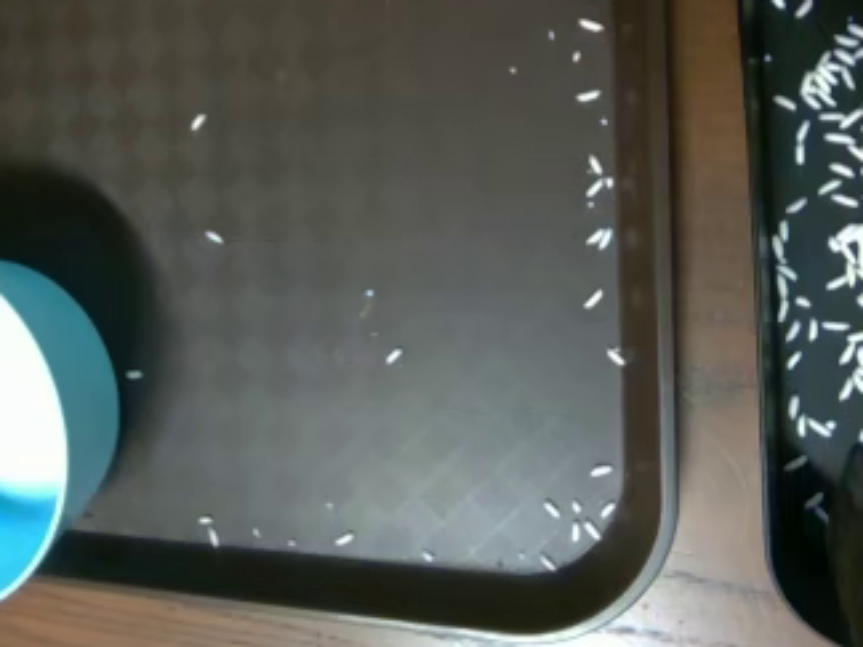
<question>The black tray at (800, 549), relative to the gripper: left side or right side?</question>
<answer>right</answer>
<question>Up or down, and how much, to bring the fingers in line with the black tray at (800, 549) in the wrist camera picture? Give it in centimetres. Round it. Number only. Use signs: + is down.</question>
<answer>12</answer>
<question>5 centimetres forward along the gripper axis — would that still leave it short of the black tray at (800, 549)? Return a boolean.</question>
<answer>True</answer>
